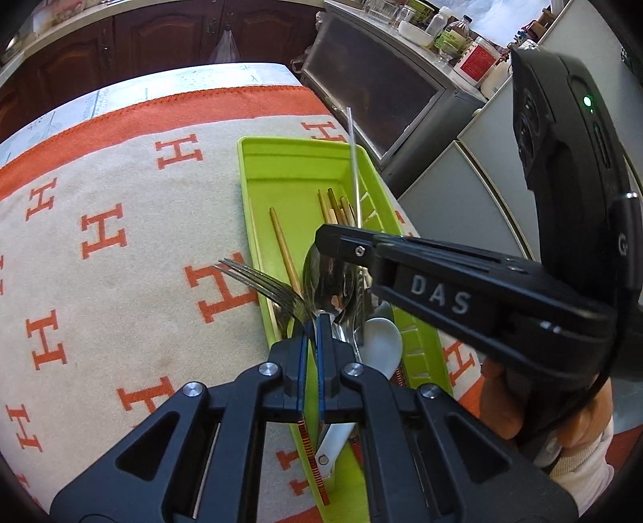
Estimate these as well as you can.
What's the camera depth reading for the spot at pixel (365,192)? About 221 millimetres.
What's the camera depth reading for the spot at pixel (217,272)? About 175 millimetres.
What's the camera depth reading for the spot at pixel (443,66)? About 478 millimetres.
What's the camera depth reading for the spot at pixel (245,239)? About 193 millimetres.
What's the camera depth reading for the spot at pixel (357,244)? About 119 millimetres.
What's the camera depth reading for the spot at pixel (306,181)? About 236 millimetres.
